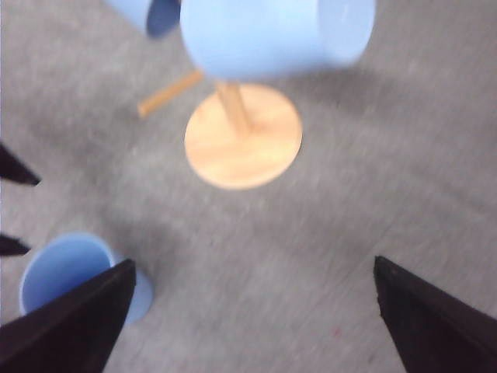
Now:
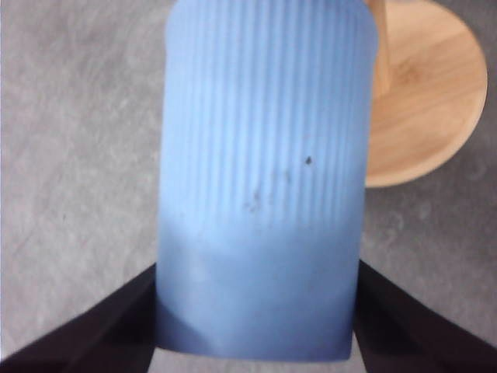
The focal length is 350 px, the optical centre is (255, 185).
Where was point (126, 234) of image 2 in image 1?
[54, 212]
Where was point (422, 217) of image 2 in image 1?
[259, 207]
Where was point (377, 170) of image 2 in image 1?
[238, 178]
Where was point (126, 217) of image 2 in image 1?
[56, 200]
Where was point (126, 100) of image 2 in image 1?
[73, 118]
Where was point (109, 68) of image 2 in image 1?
[63, 94]
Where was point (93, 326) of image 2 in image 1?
on the gripper
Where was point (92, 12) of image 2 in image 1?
[56, 53]
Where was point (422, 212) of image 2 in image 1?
[259, 204]
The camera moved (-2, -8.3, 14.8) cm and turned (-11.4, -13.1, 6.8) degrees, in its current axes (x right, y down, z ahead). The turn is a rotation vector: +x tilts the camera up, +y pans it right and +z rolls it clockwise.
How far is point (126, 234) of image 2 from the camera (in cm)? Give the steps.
Match in image 1: (54, 212)
Lens distortion: small
Without the rotation = (54, 212) rotated by (11.4, 13.1, -6.8) degrees = (150, 160)
Parallax in y = 160 - 234 = -74 px
Pixels from centre = 160 - 185 = -25 px
Depth = (focal length · move down - pixels from centre · move ahead) / parallax = (350 · (-8.3) - (-25) · 14.8) / (-74) = (-2905 - (-370)) / (-74) = -2535 / (-74) = 34.3 cm
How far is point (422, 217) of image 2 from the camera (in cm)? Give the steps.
Match in image 1: (259, 207)
Lens distortion: small
Without the rotation = (259, 207) rotated by (11.4, 13.1, -6.8) degrees = (340, 131)
Parallax in y = 131 - 217 = -86 px
Pixels from centre = 131 - 185 = -54 px
Depth = (focal length · move down - pixels from centre · move ahead) / parallax = (350 · (-8.3) - (-54) · 14.8) / (-86) = (-2905 - (-799.2)) / (-86) = -2105.8 / (-86) = 24.5 cm
